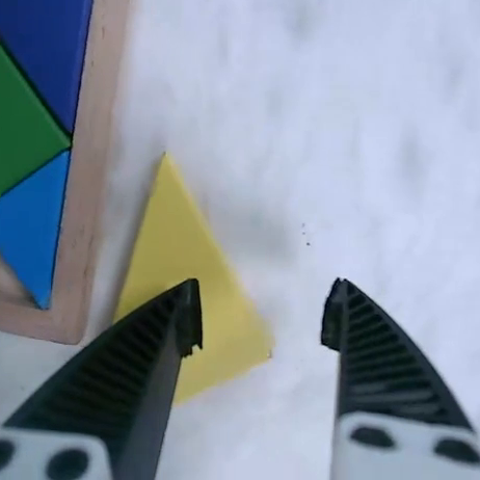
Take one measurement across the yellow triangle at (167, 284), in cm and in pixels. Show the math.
Physical size ≈ 4.0 cm
Endpoints: (113, 316), (223, 253)
Apparent size = √((223 − 113)² + (316 − 253)²) = 127 px
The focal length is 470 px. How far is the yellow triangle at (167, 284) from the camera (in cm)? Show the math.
Distance from the camera = focal length × physical size ÷ apparent size = 470 × 4.0 ÷ 127 = 14.8 cm
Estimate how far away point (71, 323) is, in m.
0.139
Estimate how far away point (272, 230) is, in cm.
14.1
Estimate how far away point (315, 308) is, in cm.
14.3
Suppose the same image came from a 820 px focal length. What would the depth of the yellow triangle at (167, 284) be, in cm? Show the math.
Distance from the camera = focal length × physical size ÷ apparent size = 820 × 4.0 ÷ 127 = 25.8 cm
